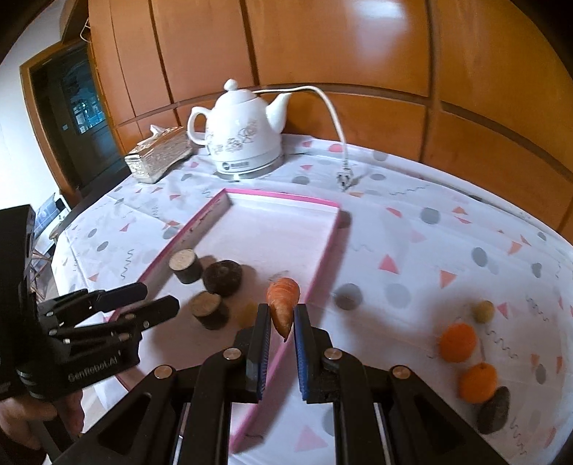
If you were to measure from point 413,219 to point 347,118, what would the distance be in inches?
9.82

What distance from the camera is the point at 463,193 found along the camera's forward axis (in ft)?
1.080

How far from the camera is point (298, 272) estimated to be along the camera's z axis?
0.244 m

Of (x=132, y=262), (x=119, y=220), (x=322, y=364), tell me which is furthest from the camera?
(x=119, y=220)

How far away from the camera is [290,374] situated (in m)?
0.164

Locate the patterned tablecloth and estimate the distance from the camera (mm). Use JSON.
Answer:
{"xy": [414, 229], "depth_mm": 279}

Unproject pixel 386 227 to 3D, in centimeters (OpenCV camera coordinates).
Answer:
(13.4, -0.9, 28.0)

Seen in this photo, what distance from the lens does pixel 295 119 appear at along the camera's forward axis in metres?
0.466

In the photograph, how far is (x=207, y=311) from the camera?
188 millimetres

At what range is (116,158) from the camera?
2606 millimetres

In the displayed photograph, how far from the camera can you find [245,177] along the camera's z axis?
0.434 meters

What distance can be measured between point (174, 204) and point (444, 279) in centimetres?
45.8

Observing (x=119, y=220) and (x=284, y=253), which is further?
(x=119, y=220)

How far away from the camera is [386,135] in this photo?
383 mm

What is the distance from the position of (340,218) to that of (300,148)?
24.4 cm

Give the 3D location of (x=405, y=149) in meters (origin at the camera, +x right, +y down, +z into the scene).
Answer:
(0.234, -0.167, 0.375)

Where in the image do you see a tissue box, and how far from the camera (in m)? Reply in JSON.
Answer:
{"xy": [159, 158], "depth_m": 0.503}

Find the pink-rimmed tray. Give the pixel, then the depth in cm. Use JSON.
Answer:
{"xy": [325, 247], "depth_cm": 22.9}

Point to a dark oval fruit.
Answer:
[493, 410]

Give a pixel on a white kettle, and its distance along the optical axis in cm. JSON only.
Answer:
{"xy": [244, 138], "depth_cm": 37.7}

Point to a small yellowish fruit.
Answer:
[484,311]

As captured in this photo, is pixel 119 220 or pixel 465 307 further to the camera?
pixel 119 220

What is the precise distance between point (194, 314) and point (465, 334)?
0.255 metres
